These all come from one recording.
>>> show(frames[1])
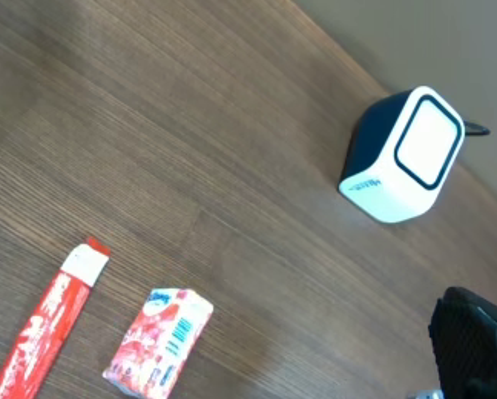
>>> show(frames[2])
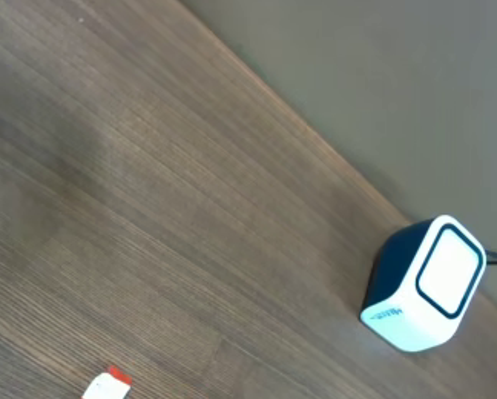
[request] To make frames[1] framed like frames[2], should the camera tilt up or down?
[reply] up
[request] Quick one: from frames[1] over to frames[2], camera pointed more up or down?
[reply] up
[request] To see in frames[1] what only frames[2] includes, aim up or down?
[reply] up
